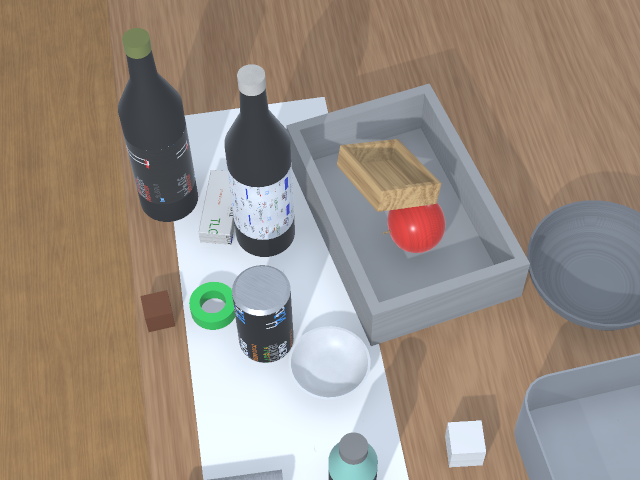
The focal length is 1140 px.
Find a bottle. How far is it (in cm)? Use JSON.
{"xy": [156, 135], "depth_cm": 132.8}
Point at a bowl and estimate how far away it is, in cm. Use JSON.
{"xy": [329, 362], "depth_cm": 135.6}
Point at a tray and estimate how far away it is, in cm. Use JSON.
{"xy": [388, 175], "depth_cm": 142.7}
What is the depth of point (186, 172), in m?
1.418
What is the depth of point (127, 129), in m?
1.333
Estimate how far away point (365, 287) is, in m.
1.330
